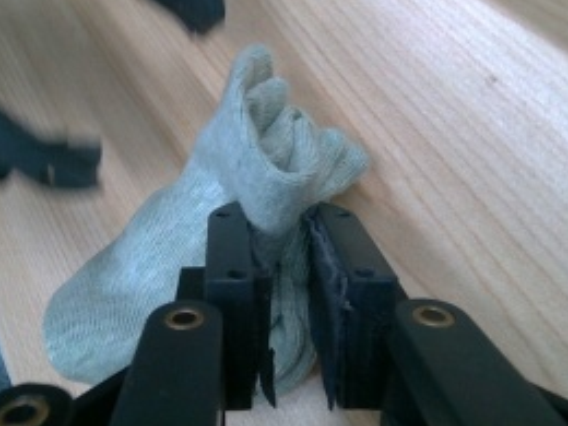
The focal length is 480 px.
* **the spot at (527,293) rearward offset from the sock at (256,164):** 2.2 cm.
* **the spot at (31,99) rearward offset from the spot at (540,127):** 5.4 cm.
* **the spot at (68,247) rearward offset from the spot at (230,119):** 5.4 cm.
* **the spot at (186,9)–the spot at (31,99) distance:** 9.5 cm.
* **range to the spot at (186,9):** 10.5 cm.
